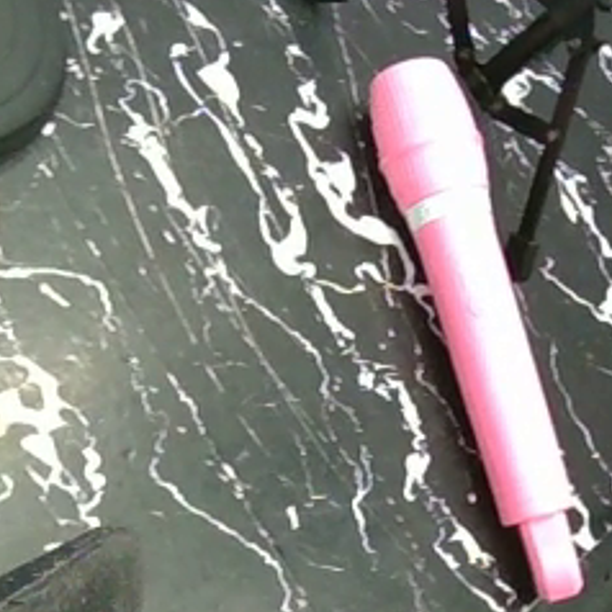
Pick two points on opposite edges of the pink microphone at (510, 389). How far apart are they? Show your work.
Actual size ≈ 23.3 cm
Edge pixels: (402, 66), (578, 593)
Apparent size = √((578 - 402)² + (593 - 66)²) = 556 px
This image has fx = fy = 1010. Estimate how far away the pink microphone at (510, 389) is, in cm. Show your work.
Depth = focal length × actual size / apparent size = 1010 × 23.3 / 556 = 42.3 cm
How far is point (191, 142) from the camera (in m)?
0.39
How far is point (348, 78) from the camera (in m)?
0.45
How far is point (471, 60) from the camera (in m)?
0.47
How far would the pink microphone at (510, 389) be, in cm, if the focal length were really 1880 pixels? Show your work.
Depth = focal length × actual size / apparent size = 1880 × 23.3 / 556 = 78.8 cm
